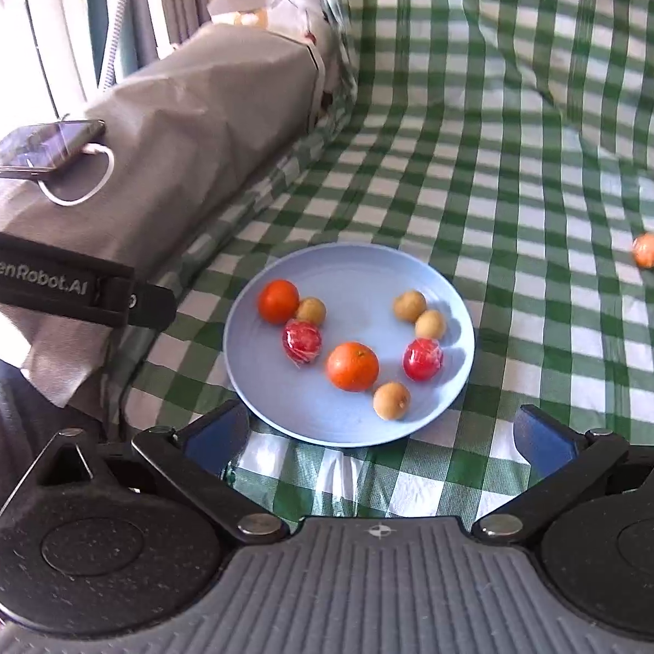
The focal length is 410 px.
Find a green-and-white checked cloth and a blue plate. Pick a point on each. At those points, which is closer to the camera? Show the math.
Green-and-white checked cloth: at (545, 103), depth ~ 50.3 cm
Blue plate: at (356, 279), depth ~ 36.7 cm
Compare the depths: 36.7 < 50.3
Closer: blue plate
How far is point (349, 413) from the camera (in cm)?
29.1
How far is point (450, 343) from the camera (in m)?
0.322
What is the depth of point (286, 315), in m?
0.326
